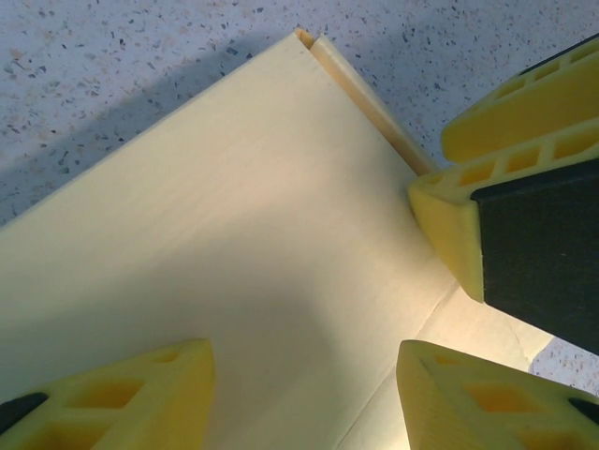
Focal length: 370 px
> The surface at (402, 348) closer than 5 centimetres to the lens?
No
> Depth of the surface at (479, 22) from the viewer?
22.2 centimetres
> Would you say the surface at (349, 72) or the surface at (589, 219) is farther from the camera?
The surface at (349, 72)
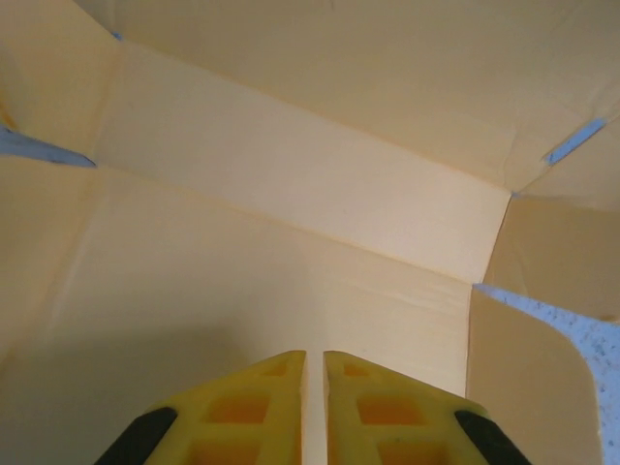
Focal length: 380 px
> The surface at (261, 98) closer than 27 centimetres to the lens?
Yes
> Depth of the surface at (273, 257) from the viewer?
12.6 centimetres
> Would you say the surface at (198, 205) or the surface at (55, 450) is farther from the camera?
The surface at (198, 205)
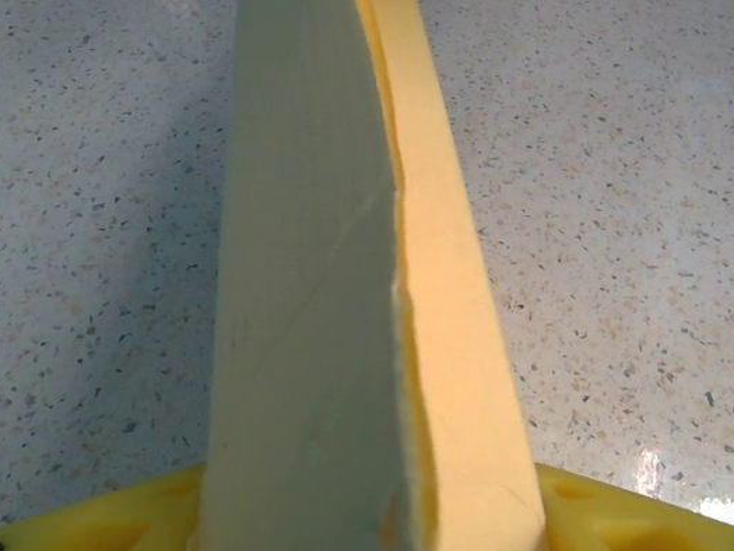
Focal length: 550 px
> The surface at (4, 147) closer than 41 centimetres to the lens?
Yes
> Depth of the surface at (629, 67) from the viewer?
30.2 centimetres
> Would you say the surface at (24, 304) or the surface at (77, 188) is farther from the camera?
The surface at (77, 188)
